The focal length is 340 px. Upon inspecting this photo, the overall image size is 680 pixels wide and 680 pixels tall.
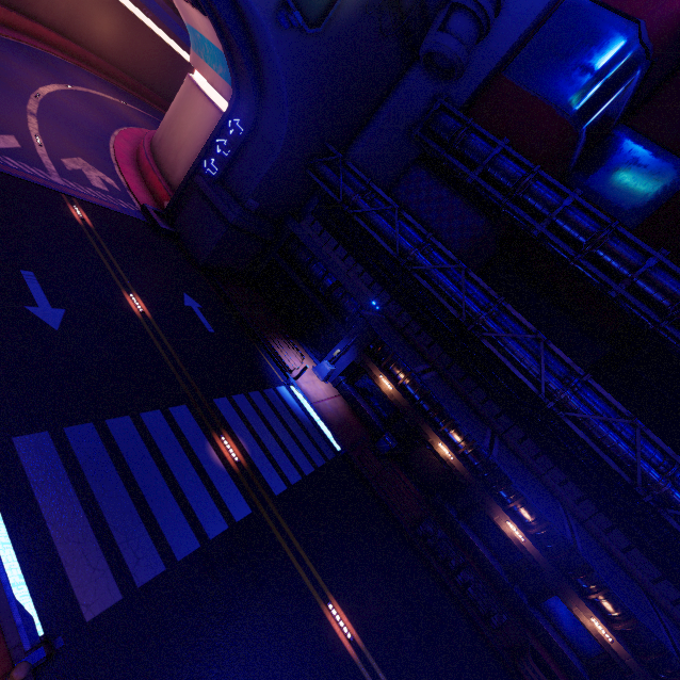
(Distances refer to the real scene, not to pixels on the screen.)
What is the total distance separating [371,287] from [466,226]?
745cm

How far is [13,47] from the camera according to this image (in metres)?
27.5

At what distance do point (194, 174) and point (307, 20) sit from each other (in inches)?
454

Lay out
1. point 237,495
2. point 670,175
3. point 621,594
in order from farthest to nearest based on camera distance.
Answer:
1. point 670,175
2. point 621,594
3. point 237,495

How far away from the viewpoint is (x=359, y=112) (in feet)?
69.3

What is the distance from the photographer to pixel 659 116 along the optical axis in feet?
80.2

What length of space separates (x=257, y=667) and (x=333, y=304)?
1781 cm

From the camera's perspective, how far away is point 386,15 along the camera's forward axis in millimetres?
17463

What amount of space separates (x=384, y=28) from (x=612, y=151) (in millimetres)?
19974

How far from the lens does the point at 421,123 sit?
2178 centimetres

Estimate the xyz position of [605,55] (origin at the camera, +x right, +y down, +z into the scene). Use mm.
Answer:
(15309, -16365, 19638)

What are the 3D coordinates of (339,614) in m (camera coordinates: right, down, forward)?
(-0.02, 8.67, 10.78)

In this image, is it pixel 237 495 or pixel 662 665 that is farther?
pixel 662 665

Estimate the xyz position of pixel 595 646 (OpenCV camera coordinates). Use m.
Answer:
(12.50, 15.00, 16.71)

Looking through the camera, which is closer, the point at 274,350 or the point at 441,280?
the point at 441,280

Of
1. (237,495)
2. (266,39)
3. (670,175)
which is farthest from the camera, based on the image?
(670,175)

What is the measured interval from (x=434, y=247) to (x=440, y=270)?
144 cm

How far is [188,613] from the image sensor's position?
8.07m

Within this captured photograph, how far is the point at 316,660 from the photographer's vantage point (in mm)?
9284

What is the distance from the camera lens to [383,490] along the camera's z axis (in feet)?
56.2

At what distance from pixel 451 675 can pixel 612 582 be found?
6.81 meters

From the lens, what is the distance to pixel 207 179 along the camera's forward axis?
21.4m
